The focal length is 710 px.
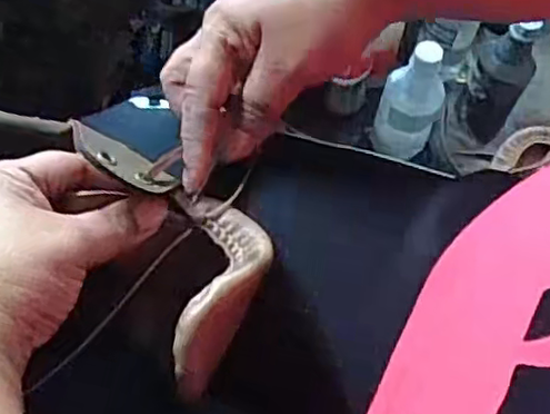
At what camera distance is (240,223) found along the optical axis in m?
0.33

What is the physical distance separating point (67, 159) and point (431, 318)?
0.17m

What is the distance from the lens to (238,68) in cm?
32.5

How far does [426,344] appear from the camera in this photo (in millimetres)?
252

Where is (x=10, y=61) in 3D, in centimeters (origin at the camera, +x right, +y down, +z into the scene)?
(-29.5, -16.2, 79.0)

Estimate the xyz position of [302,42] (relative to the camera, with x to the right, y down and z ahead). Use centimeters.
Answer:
(1.3, -7.6, 32.5)

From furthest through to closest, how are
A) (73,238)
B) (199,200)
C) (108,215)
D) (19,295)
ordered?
1. (199,200)
2. (108,215)
3. (73,238)
4. (19,295)

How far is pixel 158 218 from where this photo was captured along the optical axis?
31.7cm

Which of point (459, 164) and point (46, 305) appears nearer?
point (46, 305)

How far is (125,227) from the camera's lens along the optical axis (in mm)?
305

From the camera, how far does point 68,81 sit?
816mm

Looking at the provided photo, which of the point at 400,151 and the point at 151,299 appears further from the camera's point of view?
the point at 400,151

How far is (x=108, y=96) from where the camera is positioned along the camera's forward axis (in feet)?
2.72

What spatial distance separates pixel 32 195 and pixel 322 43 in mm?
145

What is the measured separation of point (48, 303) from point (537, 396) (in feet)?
0.55

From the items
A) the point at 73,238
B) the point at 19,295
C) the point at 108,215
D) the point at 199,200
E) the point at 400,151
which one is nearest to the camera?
the point at 19,295

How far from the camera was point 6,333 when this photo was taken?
0.792ft

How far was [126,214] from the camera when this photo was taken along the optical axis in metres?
0.31

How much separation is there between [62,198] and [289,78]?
0.12 meters

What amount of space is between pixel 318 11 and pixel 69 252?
0.497 feet

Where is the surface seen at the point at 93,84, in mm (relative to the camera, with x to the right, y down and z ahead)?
(-210, -142, 821)

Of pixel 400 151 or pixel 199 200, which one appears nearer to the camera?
pixel 199 200

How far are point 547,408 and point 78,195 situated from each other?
21.0 cm
